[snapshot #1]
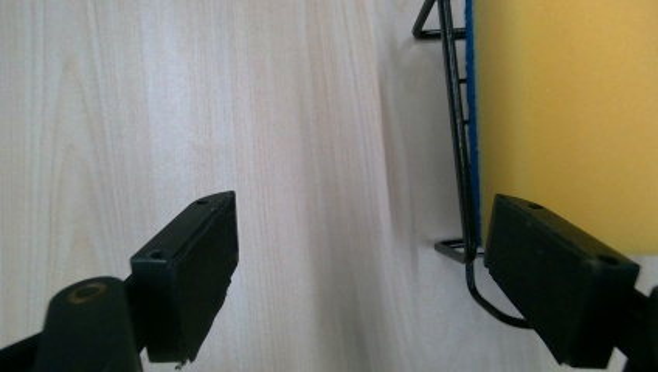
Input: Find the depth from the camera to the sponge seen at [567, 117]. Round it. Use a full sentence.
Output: Relative to the camera, the sponge seen at [567, 117] sits at a depth of 10 cm.
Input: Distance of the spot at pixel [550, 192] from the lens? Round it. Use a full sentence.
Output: Along the camera's viewing axis, the spot at pixel [550, 192] is 11 cm out.
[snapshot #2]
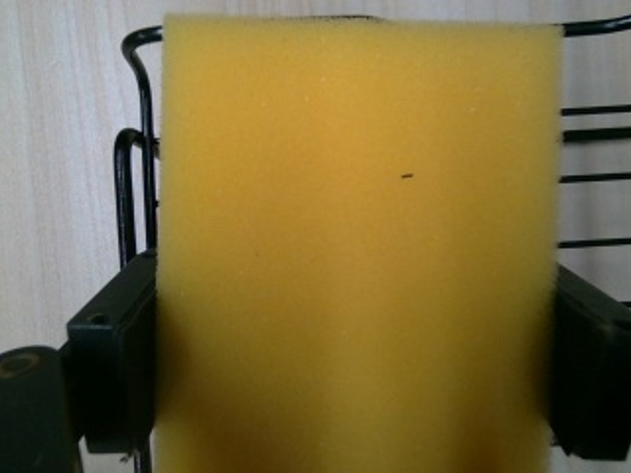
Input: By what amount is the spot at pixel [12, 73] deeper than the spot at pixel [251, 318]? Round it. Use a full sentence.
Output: Relative to the camera, the spot at pixel [12, 73] is deeper than the spot at pixel [251, 318] by 8 cm.
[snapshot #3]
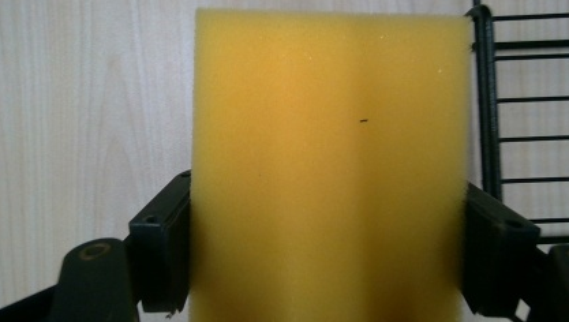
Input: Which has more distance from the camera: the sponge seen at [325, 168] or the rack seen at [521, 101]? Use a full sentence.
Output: From the camera's viewpoint, the farther of the rack seen at [521, 101] and the sponge seen at [325, 168] is the rack.
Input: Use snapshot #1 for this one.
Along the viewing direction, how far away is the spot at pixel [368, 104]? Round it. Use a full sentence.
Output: The estimated depth of the spot at pixel [368, 104] from the camera is 17 cm.
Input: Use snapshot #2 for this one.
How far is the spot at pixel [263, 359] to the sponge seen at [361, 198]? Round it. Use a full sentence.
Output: The distance of the spot at pixel [263, 359] from the sponge seen at [361, 198] is about 3 cm.
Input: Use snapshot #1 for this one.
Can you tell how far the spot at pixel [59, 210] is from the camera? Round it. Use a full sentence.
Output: The spot at pixel [59, 210] is at a depth of 16 cm.
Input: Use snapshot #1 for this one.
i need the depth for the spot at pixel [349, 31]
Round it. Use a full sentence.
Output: The distance between the lens and the spot at pixel [349, 31] is 17 cm.
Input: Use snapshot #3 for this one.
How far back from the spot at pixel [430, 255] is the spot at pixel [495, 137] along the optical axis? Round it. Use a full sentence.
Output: From the viewpoint, the spot at pixel [495, 137] is farther than the spot at pixel [430, 255] by approximately 4 cm.
